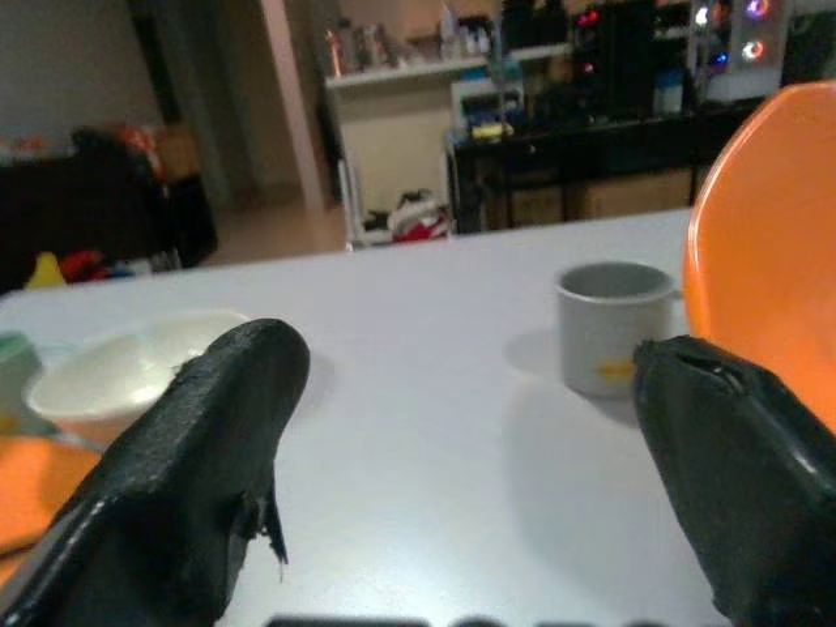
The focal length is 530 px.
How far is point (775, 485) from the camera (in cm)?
6.6
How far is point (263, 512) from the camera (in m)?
0.081
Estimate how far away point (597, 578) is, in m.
0.244
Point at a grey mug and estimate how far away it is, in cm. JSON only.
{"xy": [608, 328], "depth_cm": 33.5}
